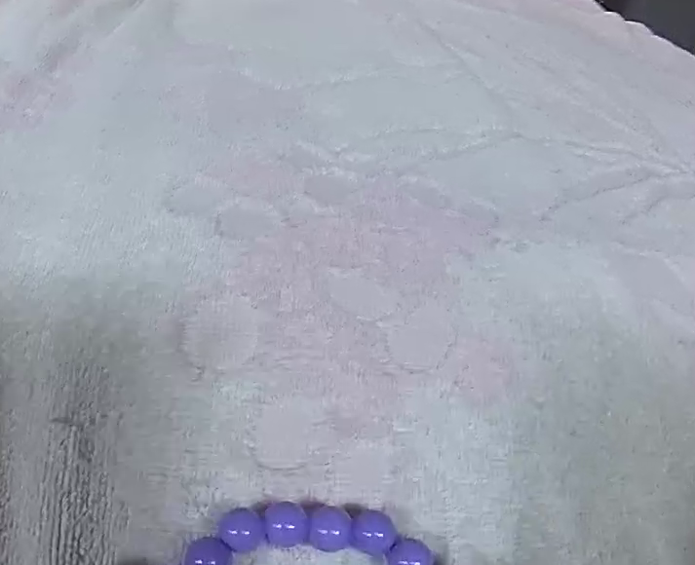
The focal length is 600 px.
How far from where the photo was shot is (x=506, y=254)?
0.190 metres

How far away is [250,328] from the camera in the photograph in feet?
0.493

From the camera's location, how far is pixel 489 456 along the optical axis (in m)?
0.138

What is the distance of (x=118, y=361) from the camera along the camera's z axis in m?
0.137

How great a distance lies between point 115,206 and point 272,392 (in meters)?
0.082

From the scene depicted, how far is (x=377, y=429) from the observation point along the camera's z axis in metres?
0.137

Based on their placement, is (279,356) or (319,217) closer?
(279,356)

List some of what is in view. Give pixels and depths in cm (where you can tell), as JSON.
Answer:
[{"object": "towel", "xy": [273, 193], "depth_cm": 19.0}, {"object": "purple bead bracelet", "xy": [225, 534]}]

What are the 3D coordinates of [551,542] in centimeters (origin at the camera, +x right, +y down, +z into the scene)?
(5.0, 5.8, 12.5)

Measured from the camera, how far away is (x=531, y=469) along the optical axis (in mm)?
137

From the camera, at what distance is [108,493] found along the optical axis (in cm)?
11.5

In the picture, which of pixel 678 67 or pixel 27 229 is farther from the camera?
pixel 678 67

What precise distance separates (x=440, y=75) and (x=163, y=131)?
143 mm

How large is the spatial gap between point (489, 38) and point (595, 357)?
0.248m

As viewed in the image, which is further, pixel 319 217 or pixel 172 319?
pixel 319 217

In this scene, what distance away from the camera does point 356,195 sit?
197 millimetres

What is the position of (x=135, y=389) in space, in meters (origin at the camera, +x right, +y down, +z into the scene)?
(-0.050, 0.024, 0.133)

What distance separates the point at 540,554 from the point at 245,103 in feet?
0.629
